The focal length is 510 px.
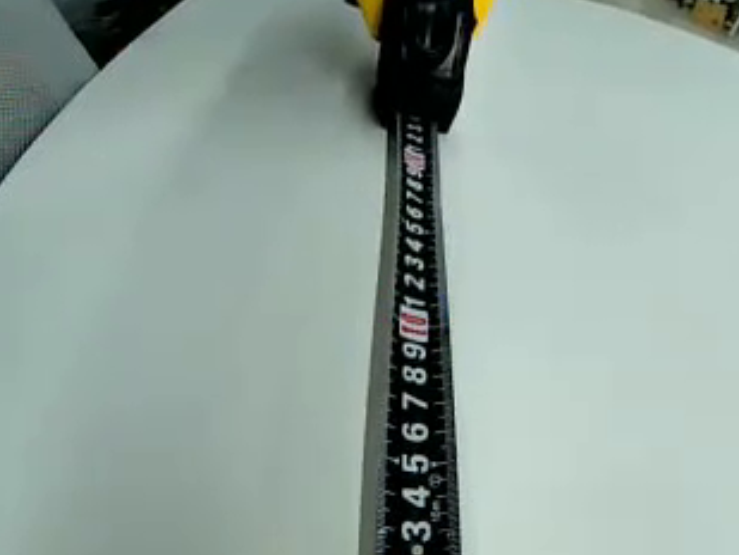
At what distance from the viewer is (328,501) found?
0.454 feet

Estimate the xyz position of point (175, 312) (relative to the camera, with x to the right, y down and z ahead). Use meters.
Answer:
(-0.075, 0.011, 0.185)

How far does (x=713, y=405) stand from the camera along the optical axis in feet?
0.53

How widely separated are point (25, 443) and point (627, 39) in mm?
586

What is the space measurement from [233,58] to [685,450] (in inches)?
14.64

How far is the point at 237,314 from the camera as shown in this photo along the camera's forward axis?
7.27 inches

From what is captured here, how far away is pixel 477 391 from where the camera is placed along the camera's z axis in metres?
0.16

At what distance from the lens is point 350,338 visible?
17.8cm

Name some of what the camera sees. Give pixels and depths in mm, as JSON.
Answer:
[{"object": "blade", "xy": [414, 407], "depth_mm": 151}]

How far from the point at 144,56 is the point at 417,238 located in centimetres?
32.0

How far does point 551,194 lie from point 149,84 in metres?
0.28

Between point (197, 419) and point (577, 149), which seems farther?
point (577, 149)

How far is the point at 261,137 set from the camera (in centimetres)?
26.7

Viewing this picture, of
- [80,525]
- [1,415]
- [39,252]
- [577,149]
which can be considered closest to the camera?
[80,525]

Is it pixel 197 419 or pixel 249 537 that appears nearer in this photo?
pixel 249 537

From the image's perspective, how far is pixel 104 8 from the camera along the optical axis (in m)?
1.12

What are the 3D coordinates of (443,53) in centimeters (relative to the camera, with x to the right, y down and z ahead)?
(3.5, -11.9, 24.6)

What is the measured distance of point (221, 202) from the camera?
0.23 meters
